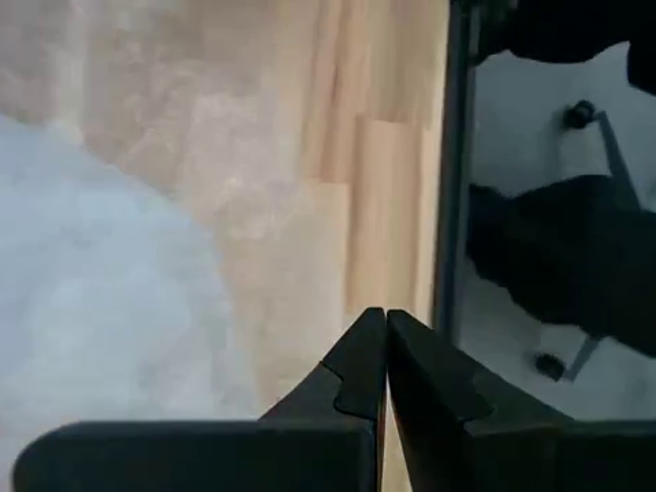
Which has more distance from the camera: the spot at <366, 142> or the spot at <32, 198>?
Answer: The spot at <366, 142>
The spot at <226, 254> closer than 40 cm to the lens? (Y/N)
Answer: Y
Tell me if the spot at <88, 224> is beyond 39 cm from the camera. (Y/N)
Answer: N
